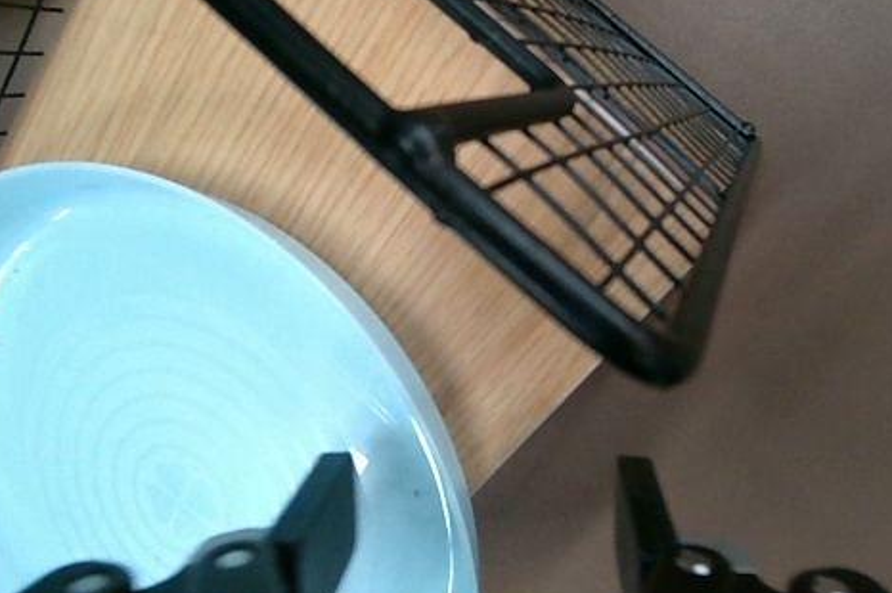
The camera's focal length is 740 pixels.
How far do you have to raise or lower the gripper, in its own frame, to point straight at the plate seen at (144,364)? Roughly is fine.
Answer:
up by 2 cm
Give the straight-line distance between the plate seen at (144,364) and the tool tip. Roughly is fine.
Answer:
approximately 10 cm
